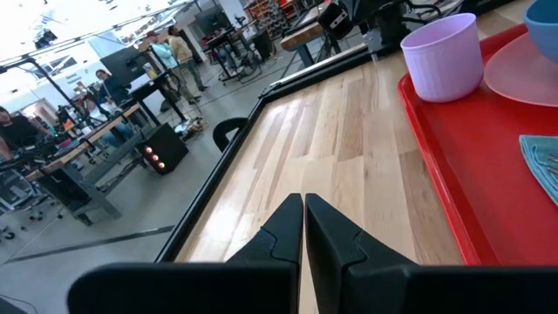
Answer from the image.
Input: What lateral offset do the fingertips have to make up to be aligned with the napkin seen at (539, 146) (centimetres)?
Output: right 22.0cm
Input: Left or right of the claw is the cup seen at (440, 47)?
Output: right
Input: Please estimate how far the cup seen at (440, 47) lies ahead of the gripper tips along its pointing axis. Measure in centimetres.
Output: around 24.8cm
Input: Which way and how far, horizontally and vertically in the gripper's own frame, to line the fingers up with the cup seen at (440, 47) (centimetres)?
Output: right 17.1cm, up 6.7cm
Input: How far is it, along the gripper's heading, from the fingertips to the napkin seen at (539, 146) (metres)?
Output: around 0.142m
